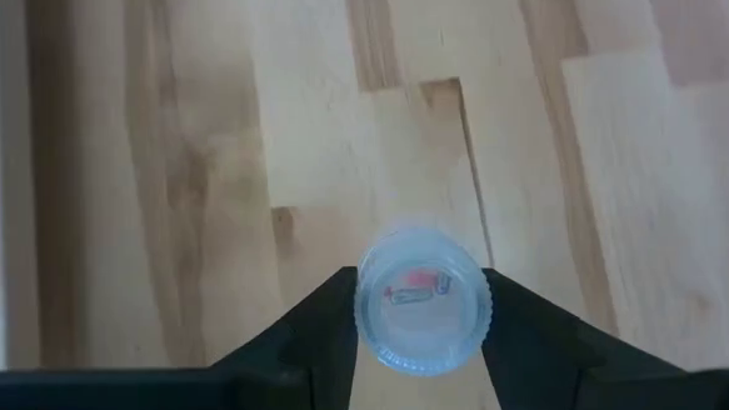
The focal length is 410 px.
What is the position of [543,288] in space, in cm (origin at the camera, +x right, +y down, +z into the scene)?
(7.3, 3.4, 16.0)

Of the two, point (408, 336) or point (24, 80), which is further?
point (24, 80)

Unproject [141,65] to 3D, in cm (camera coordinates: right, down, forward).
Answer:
(-10.1, -6.3, 18.8)

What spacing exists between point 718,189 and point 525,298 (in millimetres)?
138

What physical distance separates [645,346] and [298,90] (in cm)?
17.9

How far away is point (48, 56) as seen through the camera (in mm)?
192

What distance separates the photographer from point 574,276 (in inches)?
6.29

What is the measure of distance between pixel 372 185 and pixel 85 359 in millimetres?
140

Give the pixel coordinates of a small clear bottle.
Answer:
[423, 298]

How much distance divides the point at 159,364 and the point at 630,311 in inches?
7.63

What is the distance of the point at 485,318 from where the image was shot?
0.295 ft

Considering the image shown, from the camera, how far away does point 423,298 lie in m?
0.09

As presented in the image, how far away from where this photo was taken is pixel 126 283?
0.572 ft

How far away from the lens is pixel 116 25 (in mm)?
191

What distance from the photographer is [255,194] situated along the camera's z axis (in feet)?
0.57

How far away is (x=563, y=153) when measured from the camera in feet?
0.55

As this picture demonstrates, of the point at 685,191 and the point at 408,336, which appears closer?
the point at 408,336
